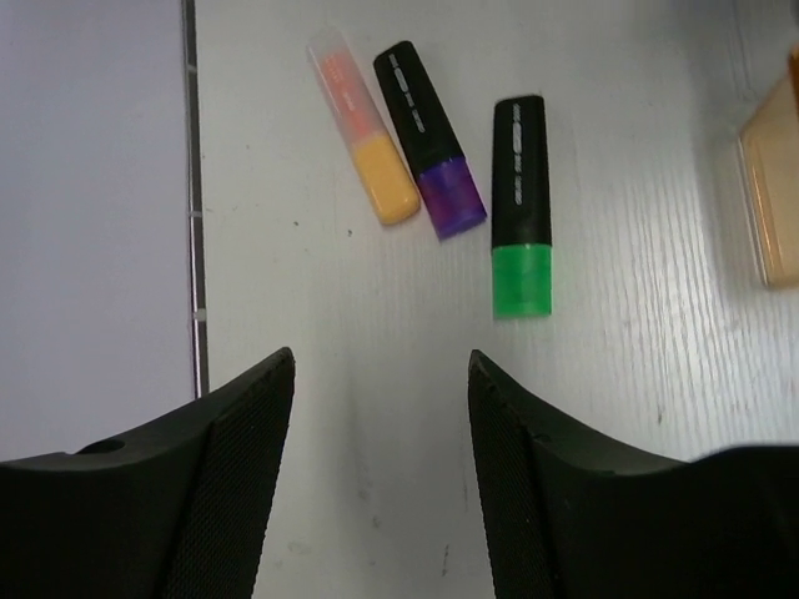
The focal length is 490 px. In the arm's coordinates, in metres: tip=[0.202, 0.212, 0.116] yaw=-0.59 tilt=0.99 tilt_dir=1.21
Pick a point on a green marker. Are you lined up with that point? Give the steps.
Green marker: pixel (519, 184)
Spot straight below the gripper: (454, 352)
Offset right in the image ≈ 0.034 m
Offset up in the image ≈ 0.078 m
Image right, in the arm's axes = (cos(yaw), sin(yaw)) = (cos(-0.59), sin(-0.59)) = (0.831, -0.556)
Image up, in the arm's axes = (-sin(yaw), cos(yaw)) = (0.556, 0.831)
Move = offset right × image right + offset up × image up = 0.034 × (0.831, -0.556) + 0.078 × (0.556, 0.831) = (0.072, 0.046) m
Target = tip + move = (0.202, 0.212) + (0.072, 0.046) = (0.274, 0.258) m
Distance to move = √(0.072² + 0.046²) = 0.085 m
Lined up (within 0.02 m)? 0.085 ≥ 0.02, so no
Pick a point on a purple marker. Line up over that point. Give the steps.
Purple marker: pixel (426, 134)
Spot straight below the gripper: (454, 352)
Offset right in the image ≈ -0.010 m
Offset up in the image ≈ 0.107 m
Image right, in the arm's axes = (cos(yaw), sin(yaw)) = (cos(-0.59), sin(-0.59)) = (0.831, -0.556)
Image up, in the arm's axes = (-sin(yaw), cos(yaw)) = (0.556, 0.831)
Move = offset right × image right + offset up × image up = -0.010 × (0.831, -0.556) + 0.107 × (0.556, 0.831) = (0.051, 0.094) m
Target = tip + move = (0.202, 0.212) + (0.051, 0.094) = (0.253, 0.306) m
Distance to move = √(0.051² + 0.094²) = 0.107 m
Lined up before the move (within 0.02 m)? 0.107 ≥ 0.02, so no
